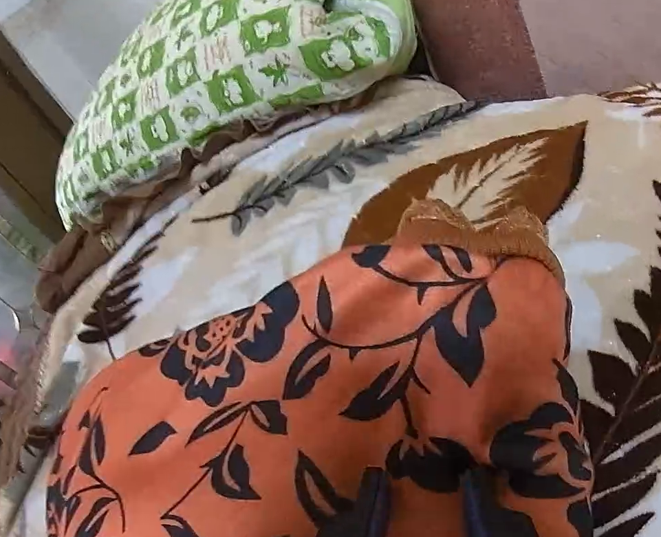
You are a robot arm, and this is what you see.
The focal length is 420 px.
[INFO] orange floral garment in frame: YES
